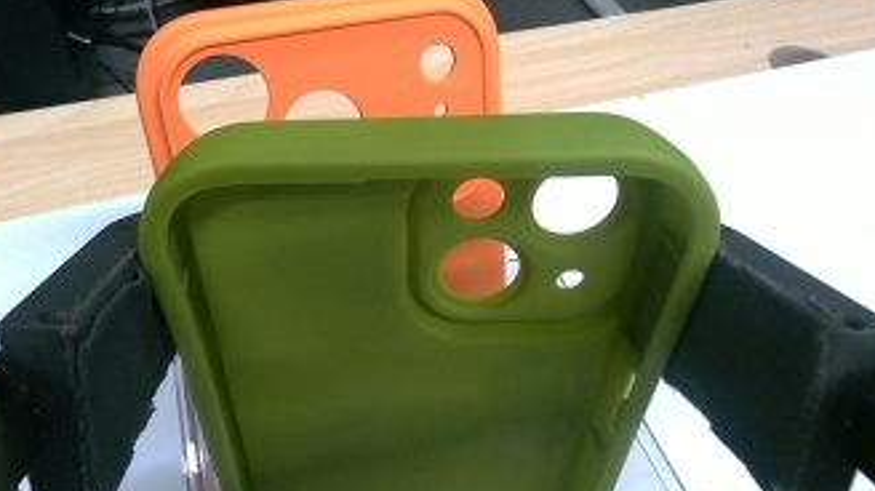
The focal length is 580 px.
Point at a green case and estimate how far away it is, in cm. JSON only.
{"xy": [409, 401], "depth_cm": 9.9}
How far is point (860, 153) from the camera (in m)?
0.29
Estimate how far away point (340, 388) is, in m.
0.10
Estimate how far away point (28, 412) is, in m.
0.06
